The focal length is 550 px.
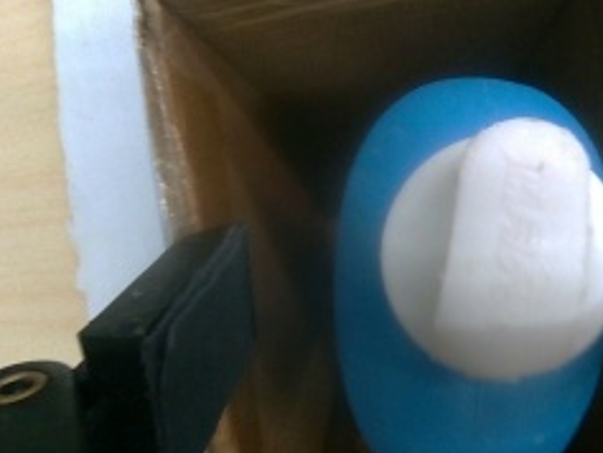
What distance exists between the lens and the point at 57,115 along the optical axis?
1.044ft

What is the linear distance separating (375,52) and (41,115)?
0.23m

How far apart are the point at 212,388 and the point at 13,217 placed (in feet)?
0.93

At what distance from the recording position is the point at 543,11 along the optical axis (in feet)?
0.43

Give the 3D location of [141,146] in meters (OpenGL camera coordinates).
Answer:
(-0.080, 0.041, -0.299)

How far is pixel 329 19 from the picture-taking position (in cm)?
12.6

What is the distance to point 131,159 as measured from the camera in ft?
0.98

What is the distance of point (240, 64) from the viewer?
0.15 metres

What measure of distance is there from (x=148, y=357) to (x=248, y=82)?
0.346 ft

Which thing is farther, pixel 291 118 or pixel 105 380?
pixel 291 118

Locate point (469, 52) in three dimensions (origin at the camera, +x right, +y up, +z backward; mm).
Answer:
(48, 50, -153)

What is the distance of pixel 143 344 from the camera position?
66 mm

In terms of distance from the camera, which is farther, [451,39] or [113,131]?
[113,131]

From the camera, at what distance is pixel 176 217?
0.10 metres

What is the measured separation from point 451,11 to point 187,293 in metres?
0.09

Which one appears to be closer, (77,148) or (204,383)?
(204,383)

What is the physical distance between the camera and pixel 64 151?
1.021ft

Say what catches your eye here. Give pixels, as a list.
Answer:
- white rounded knob (482, 278)
